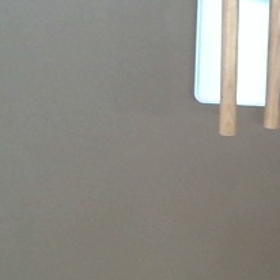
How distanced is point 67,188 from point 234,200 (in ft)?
0.62

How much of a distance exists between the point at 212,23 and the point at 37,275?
0.36m

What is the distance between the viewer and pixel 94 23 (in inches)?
22.47

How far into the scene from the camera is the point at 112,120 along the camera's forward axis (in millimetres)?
597

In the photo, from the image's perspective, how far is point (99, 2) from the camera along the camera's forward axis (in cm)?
56.3

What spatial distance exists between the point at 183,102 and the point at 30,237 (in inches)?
9.54

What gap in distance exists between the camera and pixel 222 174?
58.9 centimetres

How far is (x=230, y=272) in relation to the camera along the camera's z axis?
2.034 ft

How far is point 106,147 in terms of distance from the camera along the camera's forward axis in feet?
1.99

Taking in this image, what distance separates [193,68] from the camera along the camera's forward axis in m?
0.56

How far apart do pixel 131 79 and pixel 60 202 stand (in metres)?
0.17

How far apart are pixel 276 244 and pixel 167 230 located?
127 millimetres

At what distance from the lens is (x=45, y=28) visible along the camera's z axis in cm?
58.2

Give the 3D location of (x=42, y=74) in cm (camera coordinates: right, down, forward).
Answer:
(-10.0, -7.1, 59.7)

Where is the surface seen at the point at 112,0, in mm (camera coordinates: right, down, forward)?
(-27, -145, 560)

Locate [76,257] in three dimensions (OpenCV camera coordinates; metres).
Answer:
(-0.070, 0.137, 0.651)

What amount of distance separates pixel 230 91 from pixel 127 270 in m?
0.30

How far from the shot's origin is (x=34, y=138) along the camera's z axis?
61.9 cm
